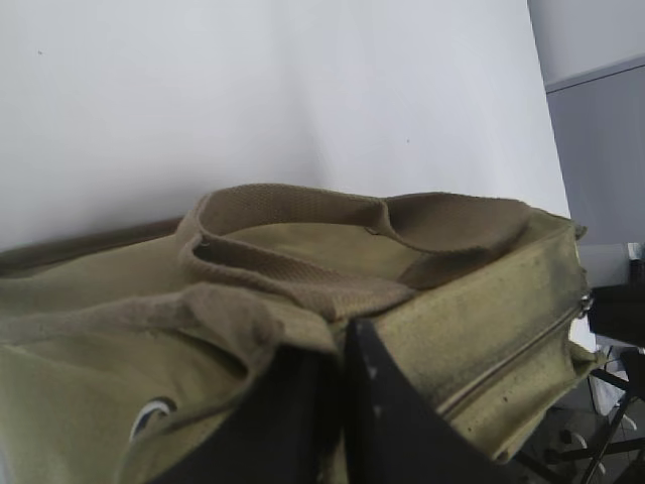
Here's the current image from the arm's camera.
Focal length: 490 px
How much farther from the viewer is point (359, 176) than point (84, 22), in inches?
4.9 inches
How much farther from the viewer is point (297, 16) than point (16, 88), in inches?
4.3 inches
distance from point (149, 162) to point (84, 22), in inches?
3.3 inches
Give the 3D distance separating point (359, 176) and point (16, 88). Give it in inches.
9.4 inches
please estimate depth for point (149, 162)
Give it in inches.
11.8 inches
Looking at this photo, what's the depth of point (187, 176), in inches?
12.3 inches
